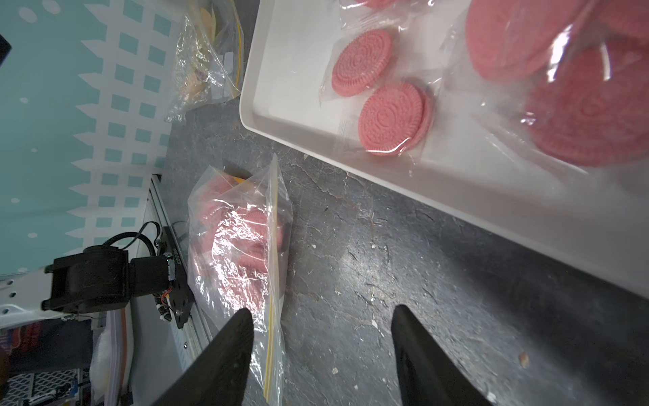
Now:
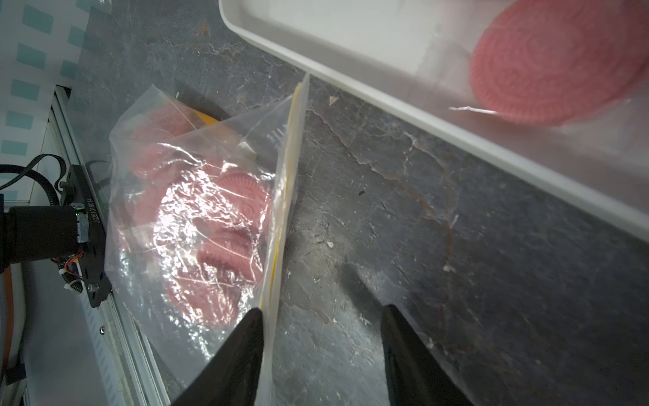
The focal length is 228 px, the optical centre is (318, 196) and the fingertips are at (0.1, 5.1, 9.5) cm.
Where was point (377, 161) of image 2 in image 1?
[331, 188]
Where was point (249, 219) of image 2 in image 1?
[261, 235]
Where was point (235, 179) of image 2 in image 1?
[253, 214]
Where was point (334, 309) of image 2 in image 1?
[321, 289]
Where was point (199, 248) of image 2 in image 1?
[236, 257]
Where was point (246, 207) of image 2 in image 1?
[259, 228]
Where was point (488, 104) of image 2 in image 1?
[366, 148]
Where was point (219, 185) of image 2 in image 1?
[244, 218]
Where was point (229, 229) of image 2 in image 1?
[251, 242]
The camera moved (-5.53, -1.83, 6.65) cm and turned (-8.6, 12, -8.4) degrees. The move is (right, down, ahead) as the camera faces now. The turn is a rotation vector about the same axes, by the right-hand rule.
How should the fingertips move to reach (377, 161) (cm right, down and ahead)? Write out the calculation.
In image 1: (331, 188)
Lens distortion: small
With the camera's turn undone = (331, 188) rotated by (8.6, -12, 8.4) degrees = (286, 152)
Shift in x = 286 − 377 = -91 px
Pixels from centre = 286 − 318 = -32 px
Depth = (focal length × move right − pixels from centre × move ahead) ÷ shift = (228 × (-5.53) − (-32) × 6.65) ÷ (-91) = (-1260.84 − (-212.8)) ÷ (-91) = -1048.04 ÷ (-91) = 11.5 cm
Right of the camera ≈ 2.9 cm
Down from the camera ≈ -1.6 cm
Offset = (right, down, depth) − fingertips = (2.9, -1.6, 11.5) − (0.1, 5.1, 9.5) = (2.8, -6.7, 2.0) cm
Between the fingers? no
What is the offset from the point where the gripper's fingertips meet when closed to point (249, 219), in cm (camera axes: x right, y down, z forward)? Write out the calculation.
In image 1: (261, 235)
Lens distortion: small
With the camera's turn undone = (261, 235) rotated by (8.6, -12, 8.4) degrees = (205, 189)
Shift in x = 205 − 249 = -44 px
Pixels from centre = 205 − 318 = -113 px
Depth = (focal length × move right − pixels from centre × move ahead) ÷ shift = (228 × (-5.53) − (-113) × 6.65) ÷ (-44) = (-1260.84 − (-751.45)) ÷ (-44) = -509.39 ÷ (-44) = 11.6 cm
Right of the camera = (x − centre x) × depth ÷ focal length = (249 − 318) × 11.6 ÷ 228 = -3.5 cm
Down from the camera = (y − centre y) × depth ÷ focal length = (219 − 196) × 11.6 ÷ 228 = 1.2 cm
Offset = (right, down, depth) − fingertips = (-3.5, 1.2, 11.6) − (0.1, 5.1, 9.5) = (-3.6, -3.9, 2.1) cm
Between the fingers? no
